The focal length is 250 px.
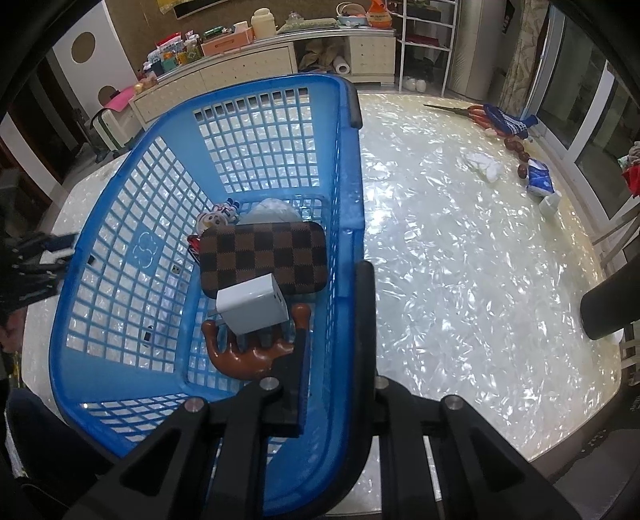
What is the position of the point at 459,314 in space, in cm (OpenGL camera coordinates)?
(12.8, -3.9, -20.4)

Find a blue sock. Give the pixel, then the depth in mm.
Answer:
[506, 118], 297 mm

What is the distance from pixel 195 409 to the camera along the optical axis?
0.202 ft

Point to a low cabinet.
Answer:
[248, 60]

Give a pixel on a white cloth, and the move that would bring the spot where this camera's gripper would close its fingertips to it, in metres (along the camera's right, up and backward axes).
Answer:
[482, 164], offset (0.224, 0.190, -0.140)

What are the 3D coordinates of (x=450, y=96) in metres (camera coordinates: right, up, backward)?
(0.860, 1.188, -1.169)

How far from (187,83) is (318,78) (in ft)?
5.18

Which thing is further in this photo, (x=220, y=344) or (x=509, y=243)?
(x=509, y=243)

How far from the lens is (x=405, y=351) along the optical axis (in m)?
0.20

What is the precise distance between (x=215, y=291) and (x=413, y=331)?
0.561ft

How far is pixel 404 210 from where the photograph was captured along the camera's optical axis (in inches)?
10.07

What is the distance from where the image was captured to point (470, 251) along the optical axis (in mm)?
229

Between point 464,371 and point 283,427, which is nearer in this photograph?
point 283,427

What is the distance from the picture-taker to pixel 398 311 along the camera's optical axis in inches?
8.32

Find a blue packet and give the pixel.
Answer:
[538,178]

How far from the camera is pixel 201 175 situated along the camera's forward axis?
228 millimetres

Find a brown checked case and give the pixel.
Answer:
[264, 256]

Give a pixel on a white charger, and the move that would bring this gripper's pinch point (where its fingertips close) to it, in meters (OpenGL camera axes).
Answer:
[254,304], offset (-0.048, 0.015, -0.036)

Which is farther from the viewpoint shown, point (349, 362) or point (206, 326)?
point (206, 326)

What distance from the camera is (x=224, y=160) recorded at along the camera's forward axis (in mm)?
225

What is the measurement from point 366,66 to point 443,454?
5.651 feet

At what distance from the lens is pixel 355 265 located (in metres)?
0.08

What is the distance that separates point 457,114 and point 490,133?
77 mm
